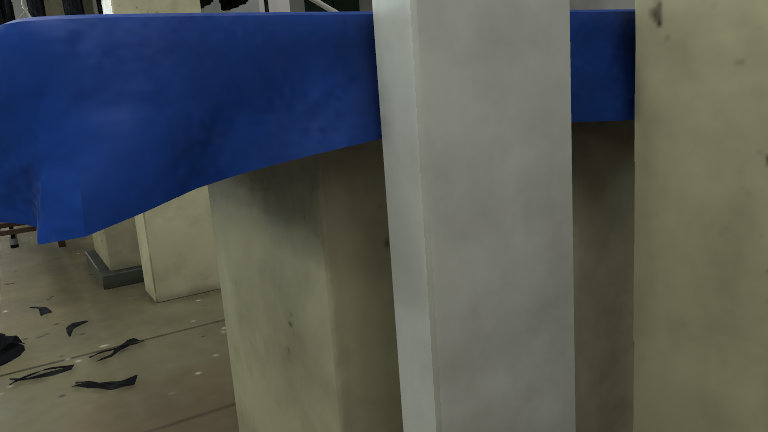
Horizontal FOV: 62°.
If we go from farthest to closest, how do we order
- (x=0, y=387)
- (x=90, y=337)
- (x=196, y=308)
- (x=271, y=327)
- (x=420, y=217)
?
(x=196, y=308) > (x=90, y=337) > (x=0, y=387) > (x=271, y=327) > (x=420, y=217)

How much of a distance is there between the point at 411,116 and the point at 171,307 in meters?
1.956

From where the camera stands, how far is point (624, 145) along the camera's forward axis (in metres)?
1.013

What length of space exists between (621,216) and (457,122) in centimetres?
56.0

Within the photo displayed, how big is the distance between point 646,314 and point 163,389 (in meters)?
1.267

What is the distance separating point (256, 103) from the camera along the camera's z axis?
0.579 m

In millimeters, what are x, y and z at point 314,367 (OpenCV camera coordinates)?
(-92, 201, 854)

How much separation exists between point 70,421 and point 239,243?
824 mm

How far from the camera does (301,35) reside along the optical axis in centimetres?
59.1

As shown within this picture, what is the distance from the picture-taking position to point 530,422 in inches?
26.79

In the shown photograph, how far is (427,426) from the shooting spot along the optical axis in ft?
2.076

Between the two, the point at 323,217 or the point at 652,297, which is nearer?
the point at 323,217

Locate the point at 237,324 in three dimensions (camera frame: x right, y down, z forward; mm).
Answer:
(-260, 192, 1140)

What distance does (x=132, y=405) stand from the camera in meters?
1.582

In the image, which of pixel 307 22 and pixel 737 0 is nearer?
pixel 307 22

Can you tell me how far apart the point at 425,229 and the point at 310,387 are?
39.9 cm

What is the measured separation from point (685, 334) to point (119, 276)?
91.46 inches

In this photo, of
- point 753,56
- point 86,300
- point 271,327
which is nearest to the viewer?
point 753,56

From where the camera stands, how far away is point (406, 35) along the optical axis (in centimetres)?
55.3

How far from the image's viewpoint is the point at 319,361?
836 millimetres

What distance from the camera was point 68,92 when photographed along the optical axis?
508 millimetres

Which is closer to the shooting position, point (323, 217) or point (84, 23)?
point (84, 23)

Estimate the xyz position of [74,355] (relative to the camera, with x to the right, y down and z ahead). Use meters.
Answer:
(-0.929, 0.419, 1.928)
